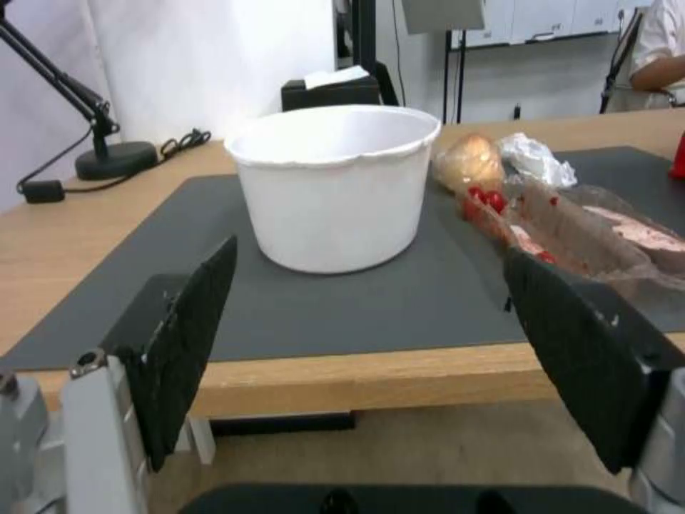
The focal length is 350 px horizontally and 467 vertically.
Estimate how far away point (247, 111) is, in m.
0.860
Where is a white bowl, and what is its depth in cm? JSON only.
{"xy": [334, 175], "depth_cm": 30.8}
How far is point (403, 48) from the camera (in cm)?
287.7
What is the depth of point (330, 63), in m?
0.838
